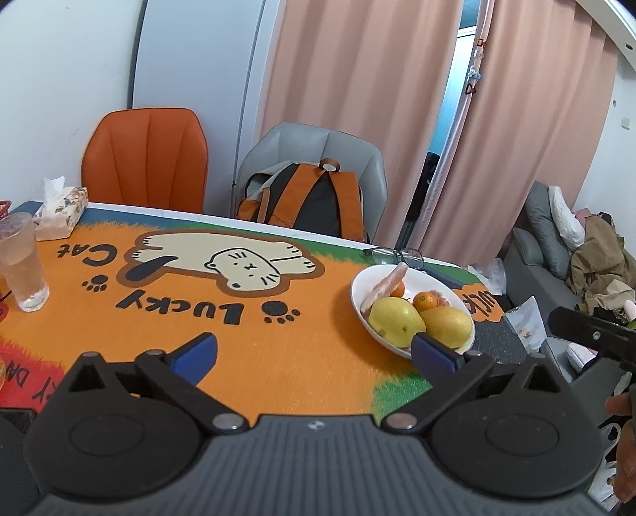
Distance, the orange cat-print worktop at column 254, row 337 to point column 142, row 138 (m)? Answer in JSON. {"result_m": 0.925}
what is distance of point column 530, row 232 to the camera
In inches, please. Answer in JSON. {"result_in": 68.6}
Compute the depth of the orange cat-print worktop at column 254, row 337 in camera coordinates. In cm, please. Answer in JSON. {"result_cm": 35.8}
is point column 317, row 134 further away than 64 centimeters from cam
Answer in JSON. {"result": true}
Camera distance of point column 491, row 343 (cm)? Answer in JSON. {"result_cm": 43.6}
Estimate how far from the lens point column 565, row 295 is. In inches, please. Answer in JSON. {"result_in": 54.5}
